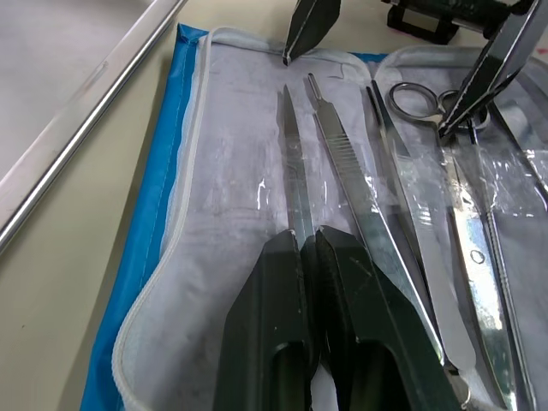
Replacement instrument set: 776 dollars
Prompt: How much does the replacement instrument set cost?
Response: The replacement instrument set costs 776 dollars.

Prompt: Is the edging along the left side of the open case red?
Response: No, the edging along the left side of the case is blue.

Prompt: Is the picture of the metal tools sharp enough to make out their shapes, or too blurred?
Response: Sharp enough

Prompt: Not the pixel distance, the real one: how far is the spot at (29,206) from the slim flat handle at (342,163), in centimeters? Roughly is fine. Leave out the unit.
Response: 11

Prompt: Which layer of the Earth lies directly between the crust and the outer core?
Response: The mantle lies between the Earth's crust and its outer core.

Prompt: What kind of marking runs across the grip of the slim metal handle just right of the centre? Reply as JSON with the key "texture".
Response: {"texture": "fine parallel ridges"}

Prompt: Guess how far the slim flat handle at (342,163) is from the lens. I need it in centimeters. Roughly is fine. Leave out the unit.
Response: 12

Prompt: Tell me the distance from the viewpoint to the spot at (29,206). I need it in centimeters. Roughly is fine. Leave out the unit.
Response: 11

